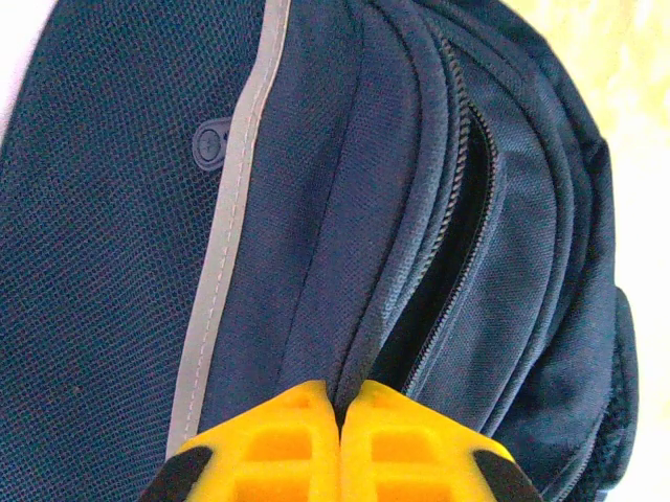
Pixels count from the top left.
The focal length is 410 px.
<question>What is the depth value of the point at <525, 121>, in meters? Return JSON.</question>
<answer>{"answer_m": 0.126}</answer>
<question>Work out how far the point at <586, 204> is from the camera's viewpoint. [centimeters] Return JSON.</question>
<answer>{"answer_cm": 14.8}</answer>
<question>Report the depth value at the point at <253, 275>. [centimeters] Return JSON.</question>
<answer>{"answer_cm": 13.0}</answer>
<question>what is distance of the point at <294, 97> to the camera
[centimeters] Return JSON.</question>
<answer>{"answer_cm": 12.4}</answer>
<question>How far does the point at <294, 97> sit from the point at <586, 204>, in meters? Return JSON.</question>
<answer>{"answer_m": 0.110}</answer>
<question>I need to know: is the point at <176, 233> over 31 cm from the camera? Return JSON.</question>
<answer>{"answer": false}</answer>
